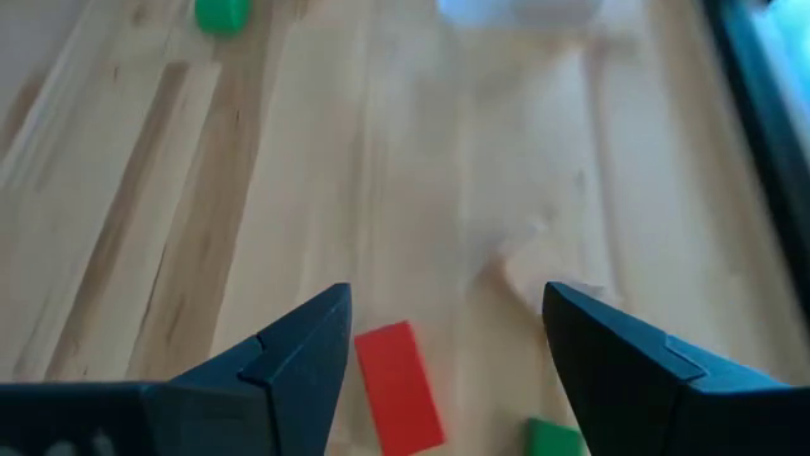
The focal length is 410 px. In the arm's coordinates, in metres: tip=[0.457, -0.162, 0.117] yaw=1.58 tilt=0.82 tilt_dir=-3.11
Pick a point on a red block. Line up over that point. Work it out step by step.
Red block: pixel (398, 388)
Going straight down, the gripper lands at: (437, 366)
Gap right in the picture ~ -0.020 m
Gap up in the picture ~ -0.013 m
Picture right, in the arm's axes = (cos(yaw), sin(yaw)) = (cos(1.58), sin(1.58)) = (-0.009, 1.000)
Picture up, in the arm's axes = (-sin(yaw), cos(yaw)) = (-1.000, -0.009)
Move = gap right * picture right + gap up * picture up = -0.020 * (-0.009, 1.000) + (-0.013) * (-1.000, -0.009) = (0.013, -0.020) m
Goal = tip + move = (0.457, -0.162) + (0.013, -0.020) = (0.470, -0.182) m
Distance to move = sqrt(0.013**2 + (-0.020)**2) = 0.024 m
Lined up before the move (within 0.02 m)? 0.024 >= 0.02, so no
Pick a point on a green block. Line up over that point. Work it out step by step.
Green block: pixel (552, 436)
Going straight down, the gripper lands at: (437, 366)
Gap right in the picture ~ 0.053 m
Gap up in the picture ~ -0.033 m
Picture right, in the arm's axes = (cos(yaw), sin(yaw)) = (cos(1.58), sin(1.58)) = (-0.009, 1.000)
Picture up, in the arm's axes = (-sin(yaw), cos(yaw)) = (-1.000, -0.009)
Move = gap right * picture right + gap up * picture up = 0.053 * (-0.009, 1.000) + (-0.033) * (-1.000, -0.009) = (0.033, 0.053) m
Goal = tip + move = (0.457, -0.162) + (0.033, 0.053) = (0.490, -0.109) m
Distance to move = sqrt(0.033**2 + 0.053**2) = 0.062 m
Lined up before the move (within 0.02 m)? 0.062 >= 0.02, so no
